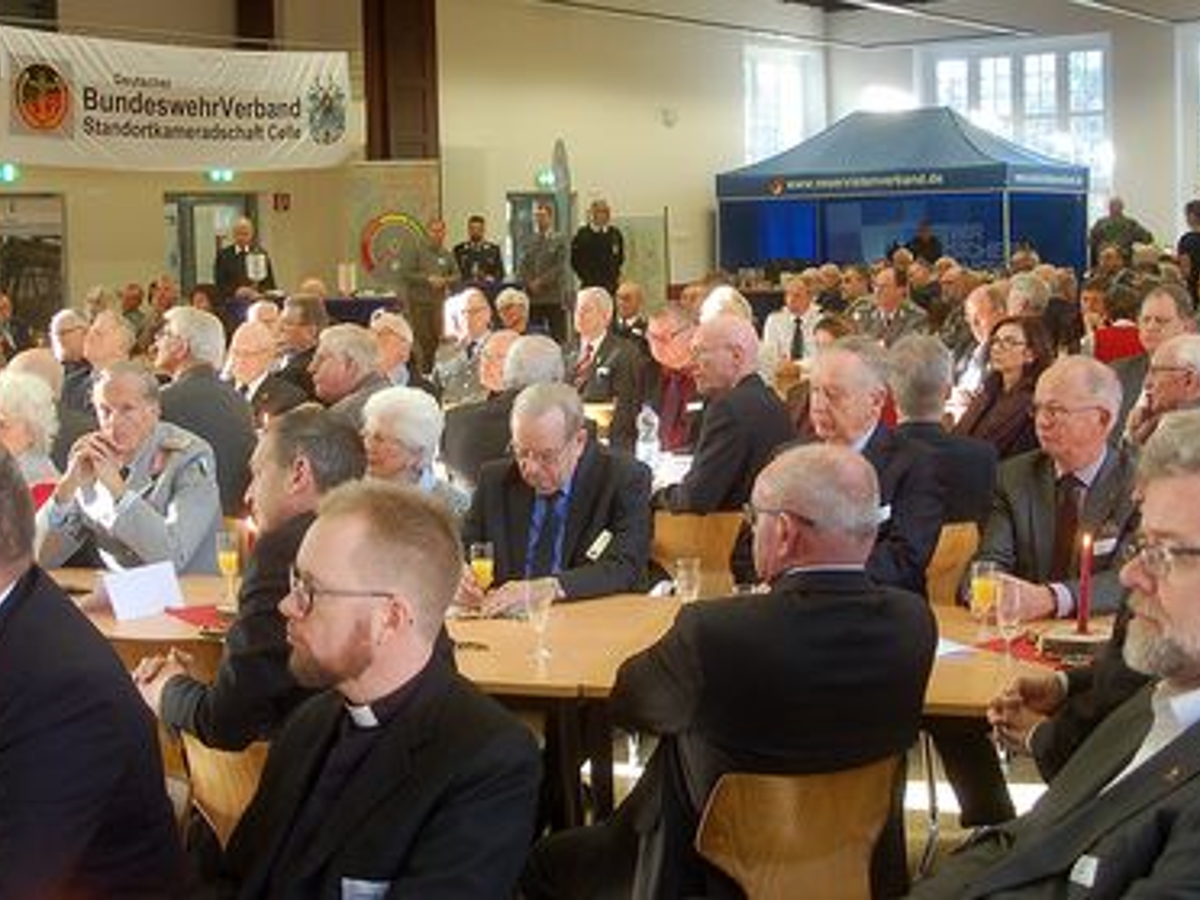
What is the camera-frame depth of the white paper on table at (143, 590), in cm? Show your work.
Opposite edges: (107, 598), (180, 584)
Real size across the view ≈ 18.7 cm
Size in the image = sqrt((180 - 107)^2 + (598 - 584)^2) = 74 px
Focal length ≈ 2120 px
Distance = focal length * real size / size in the image = 2120 * 18.7 / 74 = 535.7 cm
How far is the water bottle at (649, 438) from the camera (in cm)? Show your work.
Opposite edges: (652, 408), (652, 470)
Real size across the view ≈ 25.2 cm
Size in the image = 470 - 408 = 62 px
Distance = focal length * real size / size in the image = 2120 * 25.2 / 62 = 861.7 cm
